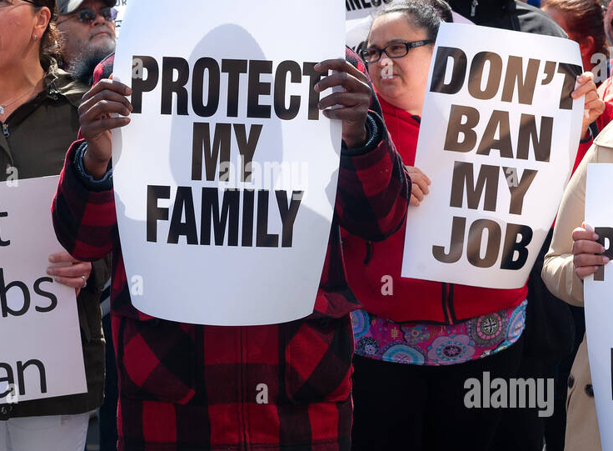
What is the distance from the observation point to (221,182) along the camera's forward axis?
2.72 meters

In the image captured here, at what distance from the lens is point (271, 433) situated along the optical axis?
2778mm

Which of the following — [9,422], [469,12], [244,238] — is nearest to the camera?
[244,238]

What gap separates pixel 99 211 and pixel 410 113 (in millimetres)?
1246

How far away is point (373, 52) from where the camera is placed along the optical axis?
12.1 feet

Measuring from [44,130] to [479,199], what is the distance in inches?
49.7

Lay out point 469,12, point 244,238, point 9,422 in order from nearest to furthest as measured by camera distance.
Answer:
point 244,238, point 9,422, point 469,12

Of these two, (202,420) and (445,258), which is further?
(445,258)

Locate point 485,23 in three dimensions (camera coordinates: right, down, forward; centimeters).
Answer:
(61, -69, 415)

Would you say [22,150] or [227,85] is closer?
[227,85]

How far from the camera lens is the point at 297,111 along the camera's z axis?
2734mm

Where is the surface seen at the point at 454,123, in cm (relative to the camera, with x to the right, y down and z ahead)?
(42, -29, 348)

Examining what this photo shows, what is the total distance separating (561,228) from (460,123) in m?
0.45

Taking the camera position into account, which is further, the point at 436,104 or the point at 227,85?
the point at 436,104

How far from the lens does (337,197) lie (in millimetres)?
2879

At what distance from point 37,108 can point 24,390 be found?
799mm

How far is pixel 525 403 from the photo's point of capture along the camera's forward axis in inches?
154

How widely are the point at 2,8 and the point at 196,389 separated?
1.33m

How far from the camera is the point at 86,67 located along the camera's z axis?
3.53 m

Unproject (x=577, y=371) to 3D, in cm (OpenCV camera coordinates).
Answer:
(72, 39, 325)

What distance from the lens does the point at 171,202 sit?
2.72 m

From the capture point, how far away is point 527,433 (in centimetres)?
408

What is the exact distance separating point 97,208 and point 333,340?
64 centimetres
